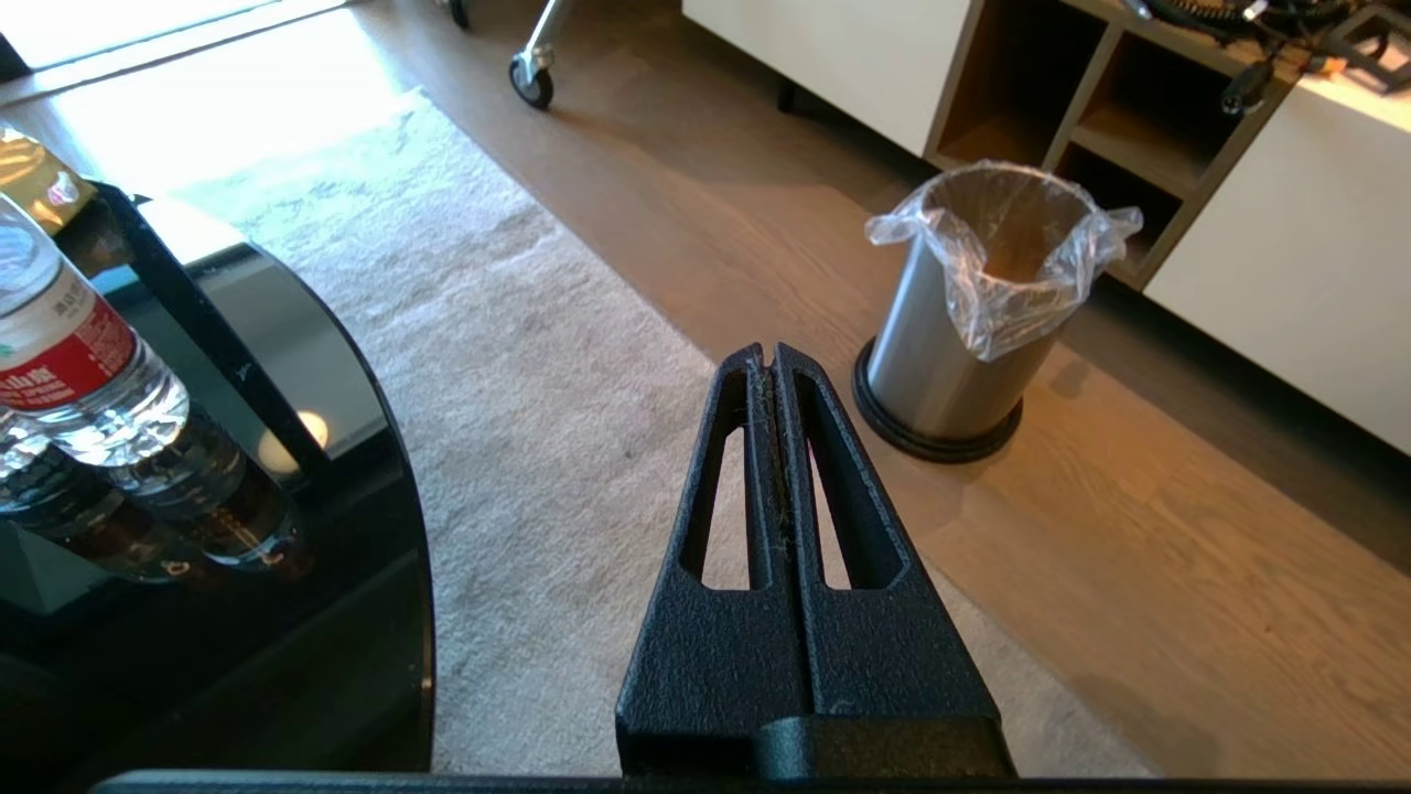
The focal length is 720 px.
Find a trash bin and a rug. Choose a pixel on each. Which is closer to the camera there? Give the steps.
Trash bin: pixel (1011, 233), depth ~ 84.0 cm
Rug: pixel (546, 382), depth ~ 99.5 cm
Depths: 84.0 < 99.5
Answer: trash bin
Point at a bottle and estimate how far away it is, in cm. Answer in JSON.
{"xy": [90, 384], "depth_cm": 35.4}
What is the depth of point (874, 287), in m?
1.134
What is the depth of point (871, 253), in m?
1.179
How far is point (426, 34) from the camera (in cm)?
157.2
